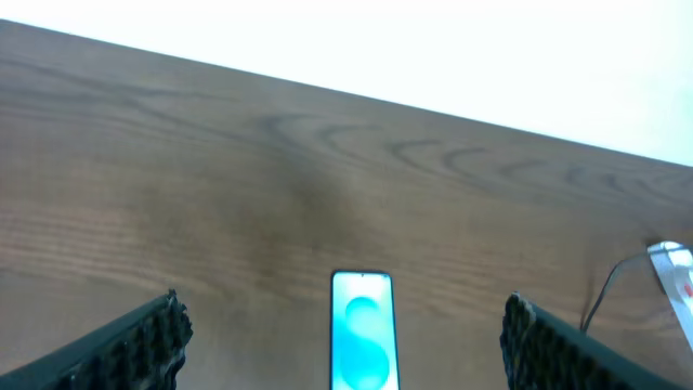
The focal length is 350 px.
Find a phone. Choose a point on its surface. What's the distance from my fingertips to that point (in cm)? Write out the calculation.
Where the fingertips would meet: pixel (345, 320), depth ≈ 9.5 cm
Phone: pixel (364, 367), depth ≈ 38.1 cm
Forward = object depth - fingertip depth = 38.1 - 9.5 = 28.6 cm
Right of the fingertips ≈ 1.7 cm
Down from the fingertips ≈ 15.3 cm
Total distance = √(forward² + right² + down²) = √(28.6² + 1.7² + 15.3²) = 32.5 cm
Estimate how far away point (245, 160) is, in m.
0.48
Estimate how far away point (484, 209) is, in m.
0.54
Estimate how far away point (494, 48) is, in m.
0.51
